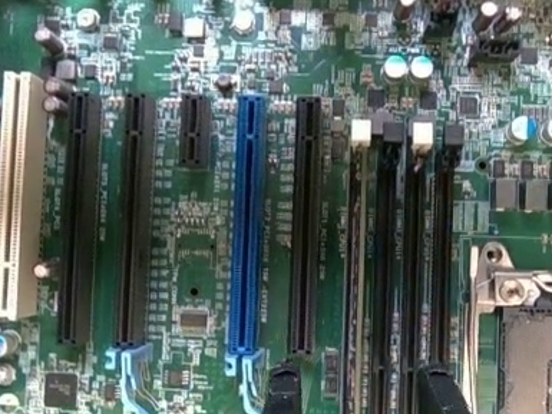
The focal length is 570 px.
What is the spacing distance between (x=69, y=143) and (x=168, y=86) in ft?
0.133

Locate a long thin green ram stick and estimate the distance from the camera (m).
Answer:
(354, 307), 0.197 m

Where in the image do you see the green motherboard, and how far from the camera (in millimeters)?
(188, 234), 207 millimeters

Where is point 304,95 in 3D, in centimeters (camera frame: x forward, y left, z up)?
(20.7, -1.1, 4.1)

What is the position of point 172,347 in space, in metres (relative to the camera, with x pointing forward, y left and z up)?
(0.204, 0.037, -0.051)

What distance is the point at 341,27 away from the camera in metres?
0.208

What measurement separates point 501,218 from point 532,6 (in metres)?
0.079

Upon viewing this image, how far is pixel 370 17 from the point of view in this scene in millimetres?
206

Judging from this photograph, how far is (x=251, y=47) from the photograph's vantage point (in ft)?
0.690

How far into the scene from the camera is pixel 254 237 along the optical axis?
199 millimetres

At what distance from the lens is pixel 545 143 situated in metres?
0.197

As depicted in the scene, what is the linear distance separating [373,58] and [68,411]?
170mm

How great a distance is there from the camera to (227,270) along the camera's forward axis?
8.05 inches

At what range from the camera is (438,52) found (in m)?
0.203

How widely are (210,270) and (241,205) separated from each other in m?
0.027

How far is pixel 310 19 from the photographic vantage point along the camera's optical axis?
0.209 metres
